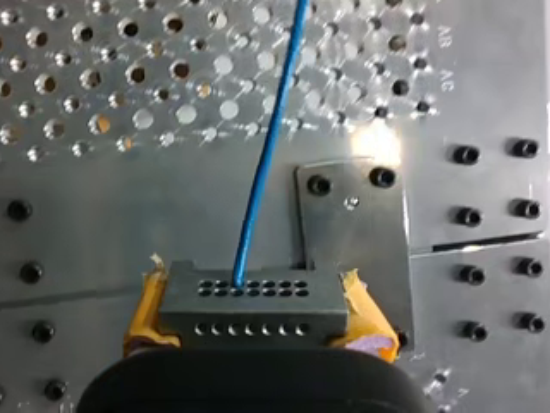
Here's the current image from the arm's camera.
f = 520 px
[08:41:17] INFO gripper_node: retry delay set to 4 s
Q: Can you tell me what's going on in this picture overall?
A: A dark block with rows of round holes sits between two worn yellowish-orange pieces, with a thin blue cable running up from it. Behind it is a grey metal surface with black bolts, a bolted-on plate and a shiny area full of holes.
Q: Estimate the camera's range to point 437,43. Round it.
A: 10 inches
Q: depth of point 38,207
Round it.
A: 9 inches
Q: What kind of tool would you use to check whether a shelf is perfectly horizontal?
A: A spirit level
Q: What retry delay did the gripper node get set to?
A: 4 s
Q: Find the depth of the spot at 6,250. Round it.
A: 9 inches
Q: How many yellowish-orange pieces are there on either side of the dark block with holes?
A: Two
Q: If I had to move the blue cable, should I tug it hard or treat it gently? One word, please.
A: Gently
